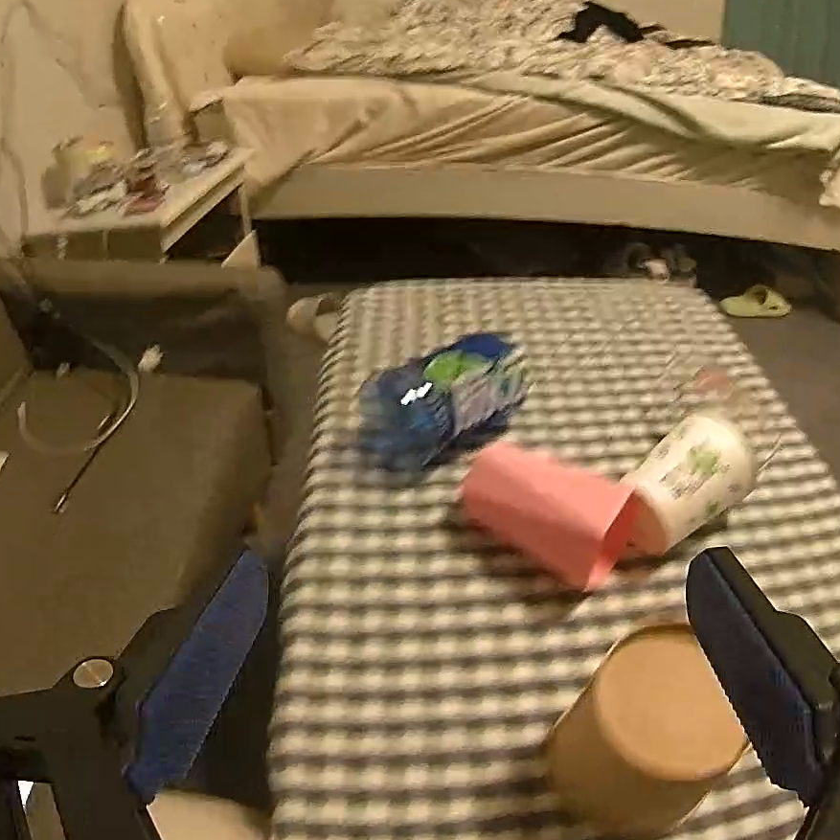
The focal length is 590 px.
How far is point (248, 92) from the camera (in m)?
1.31
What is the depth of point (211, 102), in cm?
130.2
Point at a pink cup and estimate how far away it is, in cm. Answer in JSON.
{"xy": [546, 509], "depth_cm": 31.7}
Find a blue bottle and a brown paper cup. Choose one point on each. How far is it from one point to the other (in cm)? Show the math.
Blue bottle: pixel (441, 398), depth: about 38.1 cm
Brown paper cup: pixel (642, 734), depth: about 18.8 cm
Difference across the image: about 15.0 cm
Depth difference = 38.1 - 18.8 = 19.3 cm
Straight-line distance = sqrt(difference across the image^2 + depth difference^2) = sqrt(15.0^2 + 19.3^2) = 24.4 cm
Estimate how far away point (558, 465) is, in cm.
33.9
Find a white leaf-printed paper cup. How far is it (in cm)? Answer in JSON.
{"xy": [690, 480], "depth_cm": 33.3}
